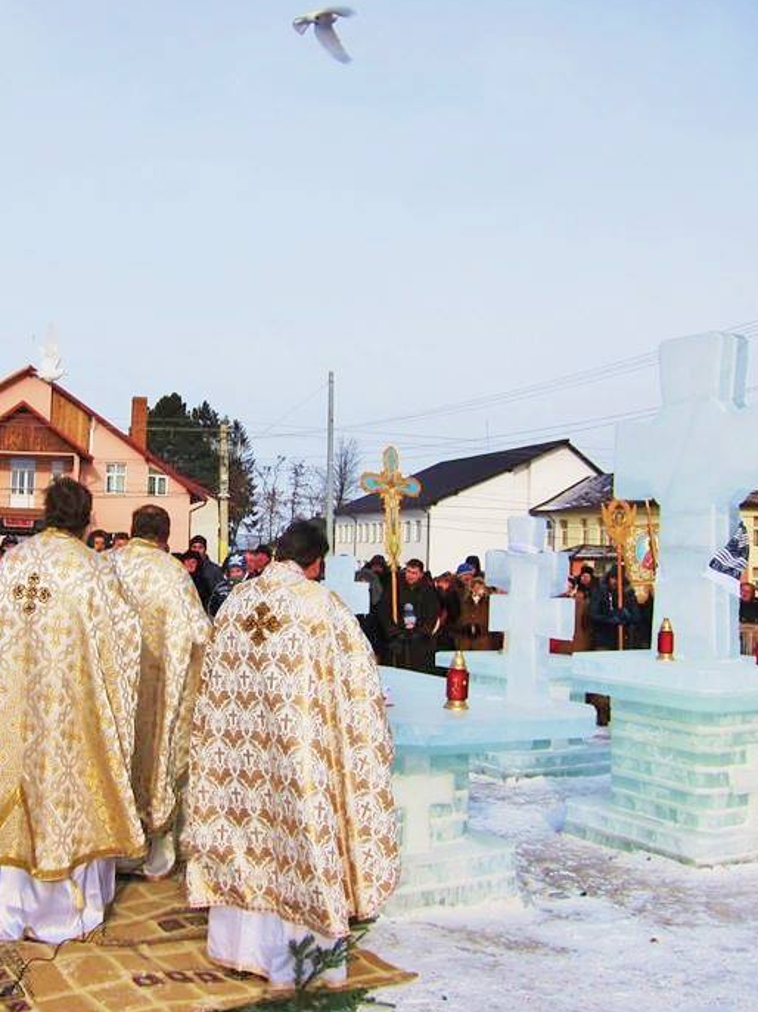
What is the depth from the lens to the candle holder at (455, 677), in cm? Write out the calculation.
Edges: (457, 651), (457, 710)
Physical size across the view ≈ 31.7 cm
Size in the image = 710 - 651 = 59 px
Focal length ≈ 1060 px
Depth = focal length · physical size / size in the image = 1060 · 31.7 / 59 = 569.5 cm
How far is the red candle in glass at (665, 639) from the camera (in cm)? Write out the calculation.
Edges: (665, 617), (665, 660)
Physical size across the view ≈ 28.2 cm
Size in the image = 660 - 617 = 43 px
Depth = focal length · physical size / size in the image = 1060 · 28.2 / 43 = 695.2 cm
